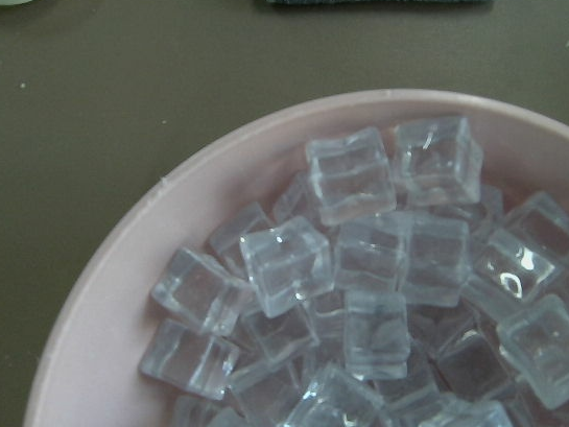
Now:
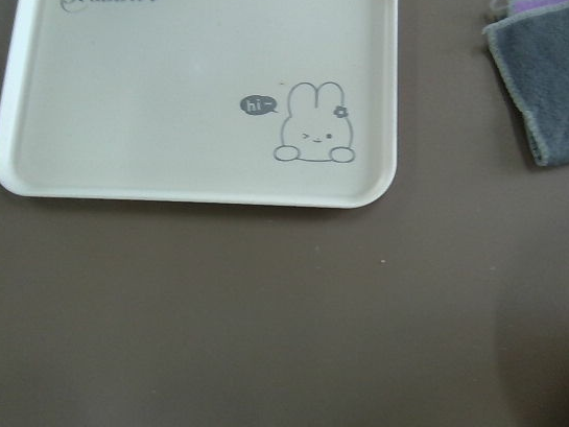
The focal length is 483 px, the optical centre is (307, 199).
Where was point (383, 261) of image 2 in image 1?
[27, 86]
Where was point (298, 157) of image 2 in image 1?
out of view
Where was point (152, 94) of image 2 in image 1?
out of view
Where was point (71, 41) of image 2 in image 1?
out of view
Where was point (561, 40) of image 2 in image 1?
out of view
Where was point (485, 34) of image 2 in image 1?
out of view
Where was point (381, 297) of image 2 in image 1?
[8, 130]
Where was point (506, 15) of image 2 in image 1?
out of view
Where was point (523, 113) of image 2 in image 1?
out of view
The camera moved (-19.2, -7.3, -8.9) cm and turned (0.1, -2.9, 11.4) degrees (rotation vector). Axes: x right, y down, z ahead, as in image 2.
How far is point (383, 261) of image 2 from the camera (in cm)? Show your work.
In image 1: (27, 86)
Lens distortion: small
With the camera's turn undone = (27, 86) rotated by (-0.1, 2.9, -11.4) degrees = (43, 144)
Disparity in x = 43 - 383 = -340 px
Pixels from centre = 43 - 307 = -264 px
Depth = (focal length * move right - pixels from centre * move ahead) / disparity = (483 * (-19.2) - (-264) * (-8.9)) / (-340) = (-9273.6 - 2349.6) / (-340) = -11623.2 / (-340) = 34.2 cm
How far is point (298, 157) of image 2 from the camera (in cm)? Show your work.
In image 1: out of view, so can't triangulate
Estimated depth ~ 35.9 cm
